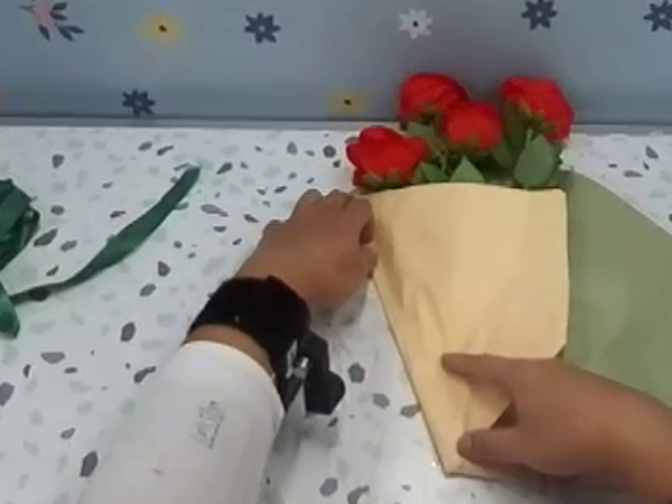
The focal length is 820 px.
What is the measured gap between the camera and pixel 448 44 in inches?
33.95

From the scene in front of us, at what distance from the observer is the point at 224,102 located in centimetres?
94.6

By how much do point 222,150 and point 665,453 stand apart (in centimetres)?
54.6

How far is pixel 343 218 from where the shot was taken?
73.2 centimetres

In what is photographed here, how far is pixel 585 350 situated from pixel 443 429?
0.15 m

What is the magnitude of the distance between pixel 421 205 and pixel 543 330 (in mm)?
177

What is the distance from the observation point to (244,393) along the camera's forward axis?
53.7 cm

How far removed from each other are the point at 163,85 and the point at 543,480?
0.59 meters

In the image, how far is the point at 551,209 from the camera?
0.75 meters

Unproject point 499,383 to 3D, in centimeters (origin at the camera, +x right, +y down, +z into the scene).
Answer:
(12.7, 10.1, 64.3)

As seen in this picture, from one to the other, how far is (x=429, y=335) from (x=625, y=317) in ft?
0.59

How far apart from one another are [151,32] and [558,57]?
442mm

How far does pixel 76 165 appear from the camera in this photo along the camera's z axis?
0.89m

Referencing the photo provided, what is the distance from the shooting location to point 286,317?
1.963 ft

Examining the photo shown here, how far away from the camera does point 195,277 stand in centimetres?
78.4

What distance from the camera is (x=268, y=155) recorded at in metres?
0.88

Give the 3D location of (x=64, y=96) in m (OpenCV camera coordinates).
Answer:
(-0.309, -0.180, 0.961)

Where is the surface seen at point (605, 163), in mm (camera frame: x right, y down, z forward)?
(290, -95, 856)
